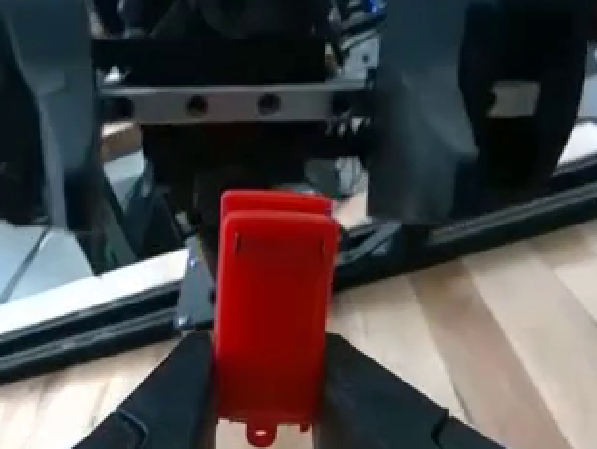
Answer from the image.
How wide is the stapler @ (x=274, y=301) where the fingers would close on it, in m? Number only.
0.016
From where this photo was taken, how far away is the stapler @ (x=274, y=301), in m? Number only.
0.090
